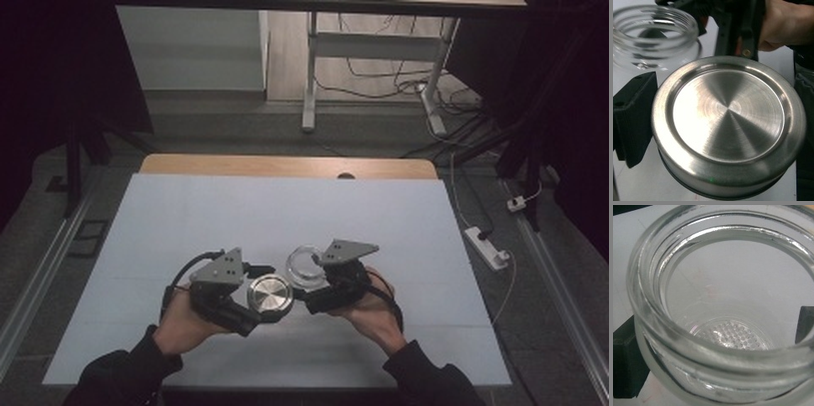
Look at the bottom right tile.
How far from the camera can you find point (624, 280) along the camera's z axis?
27.4cm

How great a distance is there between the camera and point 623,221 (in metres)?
0.390

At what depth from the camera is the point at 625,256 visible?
1.023ft

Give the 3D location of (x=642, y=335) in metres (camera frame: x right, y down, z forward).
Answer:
(-0.028, 0.012, 0.072)

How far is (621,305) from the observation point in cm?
24.4

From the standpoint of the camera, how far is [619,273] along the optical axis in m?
0.285

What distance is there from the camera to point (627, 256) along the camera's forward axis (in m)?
0.312

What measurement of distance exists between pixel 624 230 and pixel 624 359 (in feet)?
1.240

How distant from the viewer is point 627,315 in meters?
0.232

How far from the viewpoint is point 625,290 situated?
10.31 inches

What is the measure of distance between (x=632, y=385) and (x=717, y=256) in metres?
0.251

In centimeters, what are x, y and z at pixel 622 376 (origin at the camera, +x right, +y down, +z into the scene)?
(-3.4, 2.6, 6.8)

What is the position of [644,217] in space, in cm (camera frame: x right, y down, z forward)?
(-15.1, -19.1, 39.6)

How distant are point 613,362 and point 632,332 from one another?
0.013m

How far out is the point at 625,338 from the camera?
0.068 m
